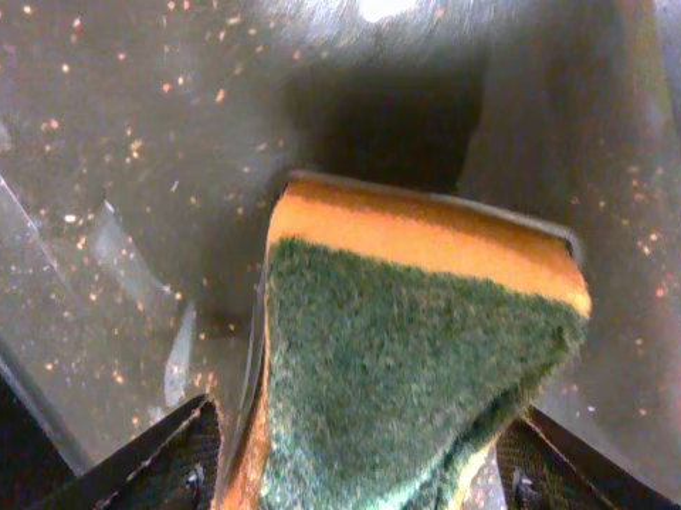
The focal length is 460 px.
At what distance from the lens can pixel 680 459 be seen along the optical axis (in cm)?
10.9

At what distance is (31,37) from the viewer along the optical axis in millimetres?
92

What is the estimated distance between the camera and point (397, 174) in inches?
3.68

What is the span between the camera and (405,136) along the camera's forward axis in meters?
0.091

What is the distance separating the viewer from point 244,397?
11.5 cm

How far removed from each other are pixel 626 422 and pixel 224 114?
115mm

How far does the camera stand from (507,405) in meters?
0.078

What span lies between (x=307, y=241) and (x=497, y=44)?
51 millimetres

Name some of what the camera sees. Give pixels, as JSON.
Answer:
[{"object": "green-and-yellow sponge", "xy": [417, 326]}]

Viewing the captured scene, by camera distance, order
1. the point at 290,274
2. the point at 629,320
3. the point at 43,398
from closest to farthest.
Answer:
the point at 290,274, the point at 629,320, the point at 43,398

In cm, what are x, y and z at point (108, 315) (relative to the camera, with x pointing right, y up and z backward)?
(-5.5, -1.4, -11.2)

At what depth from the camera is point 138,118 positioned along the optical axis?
95mm

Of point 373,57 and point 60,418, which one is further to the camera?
point 60,418

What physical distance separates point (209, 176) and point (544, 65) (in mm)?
70

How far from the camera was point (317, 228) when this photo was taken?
0.078 m

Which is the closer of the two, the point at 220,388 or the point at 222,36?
the point at 222,36

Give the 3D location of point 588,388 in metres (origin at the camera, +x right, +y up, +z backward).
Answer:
(0.058, -0.031, -0.105)

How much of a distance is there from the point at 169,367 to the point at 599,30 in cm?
11.8
